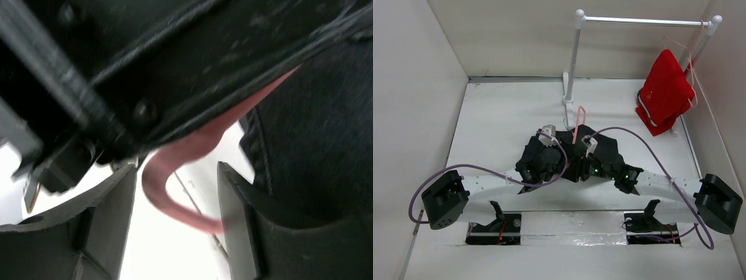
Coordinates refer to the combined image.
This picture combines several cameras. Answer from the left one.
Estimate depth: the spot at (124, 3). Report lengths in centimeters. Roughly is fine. Roughly 7cm.
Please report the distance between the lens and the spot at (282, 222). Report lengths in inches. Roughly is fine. Roughly 3in.
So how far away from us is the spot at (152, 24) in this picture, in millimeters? Roughly 68mm.
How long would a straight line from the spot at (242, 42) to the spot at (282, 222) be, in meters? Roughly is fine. Roughly 0.05m.
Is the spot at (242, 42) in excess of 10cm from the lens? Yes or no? No.
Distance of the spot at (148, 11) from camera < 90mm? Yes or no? Yes.
